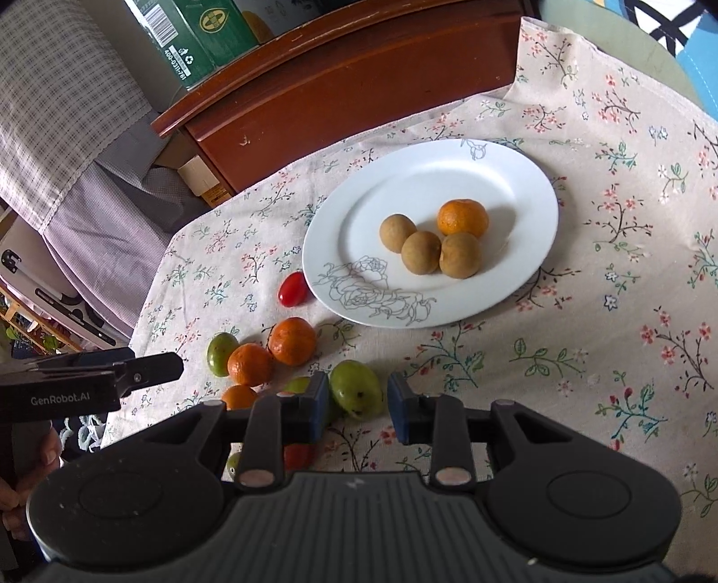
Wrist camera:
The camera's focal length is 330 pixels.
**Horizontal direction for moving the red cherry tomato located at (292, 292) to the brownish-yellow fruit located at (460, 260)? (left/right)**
Right

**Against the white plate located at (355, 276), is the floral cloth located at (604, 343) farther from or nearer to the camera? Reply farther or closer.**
Closer

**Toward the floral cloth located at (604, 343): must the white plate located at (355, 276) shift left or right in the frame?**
Right

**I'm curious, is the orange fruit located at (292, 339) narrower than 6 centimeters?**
Yes

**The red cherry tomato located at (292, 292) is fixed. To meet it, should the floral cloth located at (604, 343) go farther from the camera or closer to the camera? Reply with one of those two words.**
Farther

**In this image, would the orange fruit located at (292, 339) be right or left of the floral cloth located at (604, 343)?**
Left

